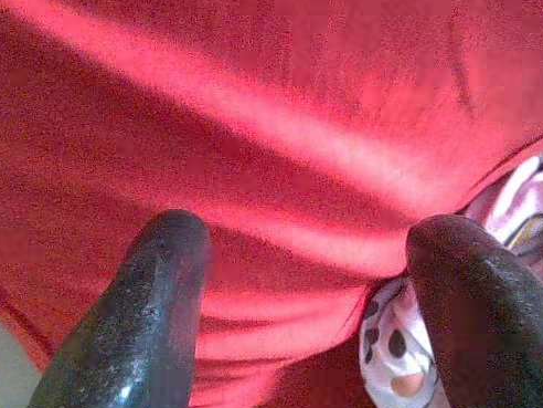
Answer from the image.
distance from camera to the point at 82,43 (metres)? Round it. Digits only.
0.10
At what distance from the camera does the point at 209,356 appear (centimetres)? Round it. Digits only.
24
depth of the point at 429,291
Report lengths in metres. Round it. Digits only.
0.09
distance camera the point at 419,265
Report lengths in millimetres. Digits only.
98
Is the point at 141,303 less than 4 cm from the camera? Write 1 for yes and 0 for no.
0
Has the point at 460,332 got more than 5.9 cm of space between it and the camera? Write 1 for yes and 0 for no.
1
